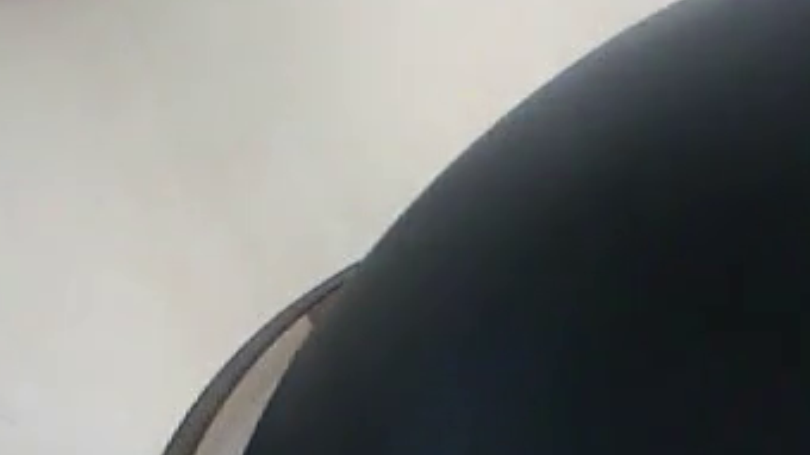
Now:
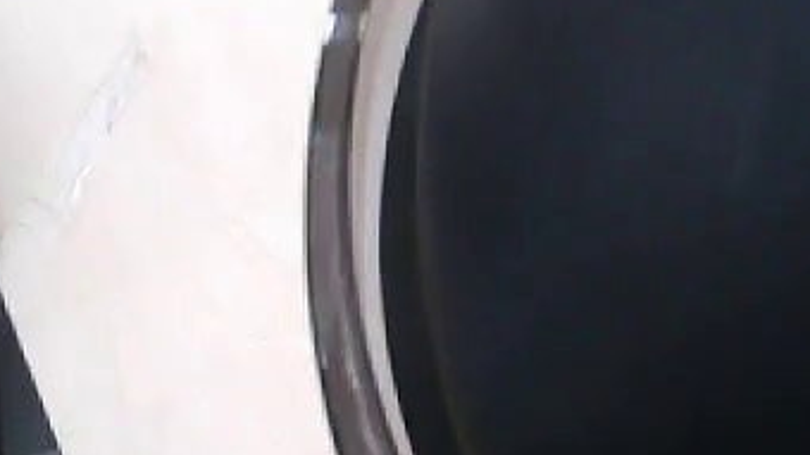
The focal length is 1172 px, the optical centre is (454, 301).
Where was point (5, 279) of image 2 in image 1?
out of view
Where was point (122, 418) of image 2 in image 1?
out of view
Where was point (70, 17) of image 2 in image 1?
out of view
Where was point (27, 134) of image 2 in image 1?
out of view
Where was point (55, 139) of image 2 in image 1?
out of view
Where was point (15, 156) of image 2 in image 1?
out of view
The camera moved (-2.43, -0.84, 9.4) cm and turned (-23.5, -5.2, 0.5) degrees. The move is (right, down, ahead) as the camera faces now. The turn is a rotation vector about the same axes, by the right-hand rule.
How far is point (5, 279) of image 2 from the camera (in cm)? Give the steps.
Match in image 1: out of view, so can't triangulate
Depth by eye ≈ 46.9 cm
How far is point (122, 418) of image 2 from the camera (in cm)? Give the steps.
Match in image 1: out of view, so can't triangulate
Depth by eye ≈ 44.7 cm
